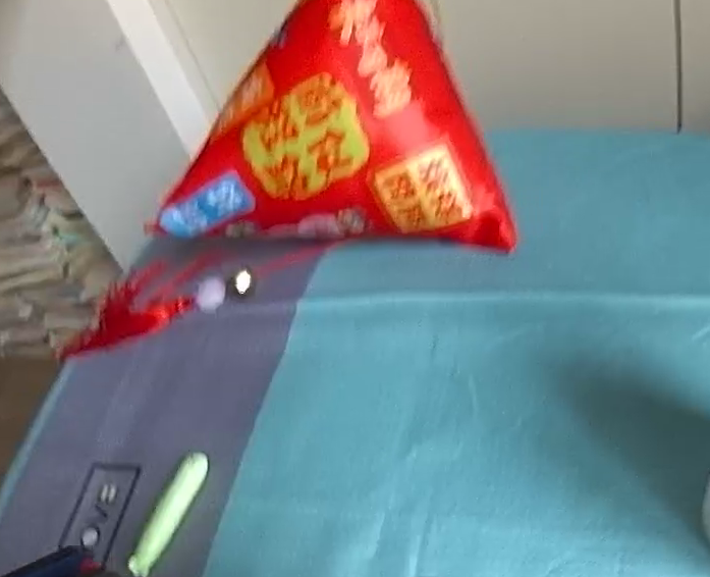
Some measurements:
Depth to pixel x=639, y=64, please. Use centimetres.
56.4 cm
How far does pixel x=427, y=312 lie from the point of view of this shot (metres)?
0.334 m
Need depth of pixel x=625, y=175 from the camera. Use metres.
0.377 m
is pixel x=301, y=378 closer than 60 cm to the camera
yes
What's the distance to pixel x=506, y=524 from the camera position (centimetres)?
23.5 cm
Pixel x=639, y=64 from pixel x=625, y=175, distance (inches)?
10.5 in
